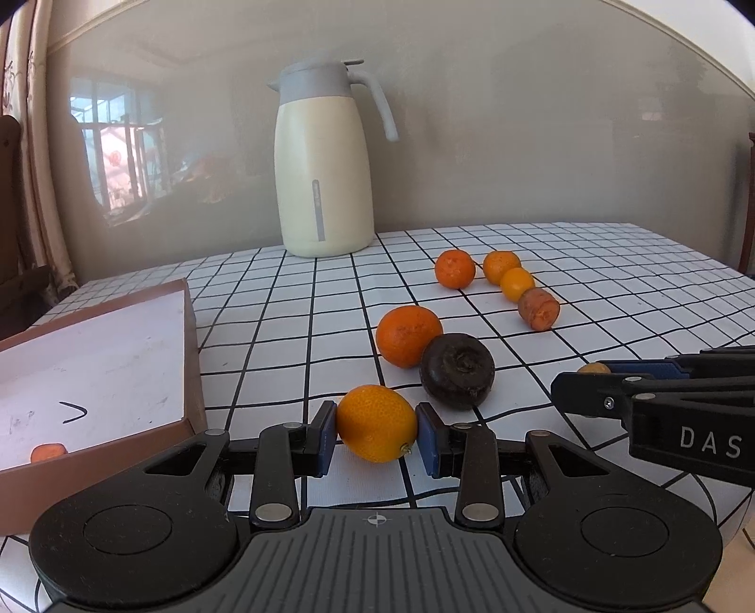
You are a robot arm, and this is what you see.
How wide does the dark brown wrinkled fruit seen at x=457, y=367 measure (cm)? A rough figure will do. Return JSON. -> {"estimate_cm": 4}
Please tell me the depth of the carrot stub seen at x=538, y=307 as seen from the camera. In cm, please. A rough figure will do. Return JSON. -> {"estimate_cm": 24}
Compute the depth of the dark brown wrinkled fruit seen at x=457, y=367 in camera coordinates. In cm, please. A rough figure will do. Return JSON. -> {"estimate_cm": 18}
